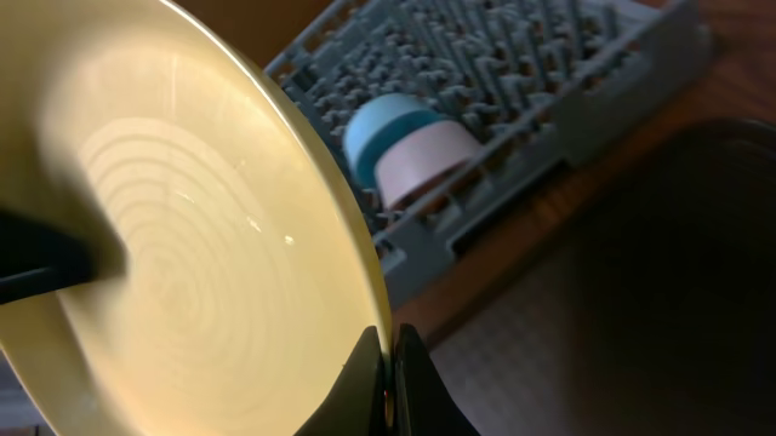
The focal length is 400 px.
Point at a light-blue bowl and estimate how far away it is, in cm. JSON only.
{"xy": [394, 114], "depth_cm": 39.5}
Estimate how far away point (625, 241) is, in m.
0.345
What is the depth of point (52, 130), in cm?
14.9
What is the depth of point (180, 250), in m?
0.143
